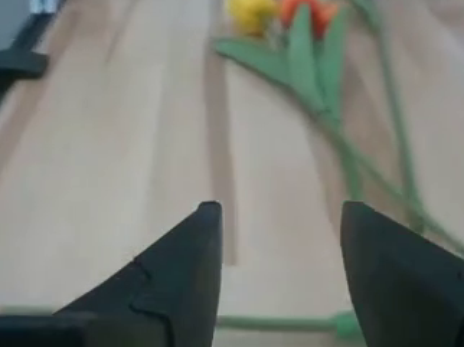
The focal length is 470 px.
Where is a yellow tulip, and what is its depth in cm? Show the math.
Location: (251, 2)
Opposite edges: (228, 10), (275, 10)
Span in the image = 275 − 228 = 47 px
True span ≈ 3.6 cm
Depth = focal length × true span ÷ span in the image = 470 × 3.6 ÷ 47 = 36.0 cm
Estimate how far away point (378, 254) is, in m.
0.084
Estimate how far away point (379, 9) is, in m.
0.406
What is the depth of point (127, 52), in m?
0.344
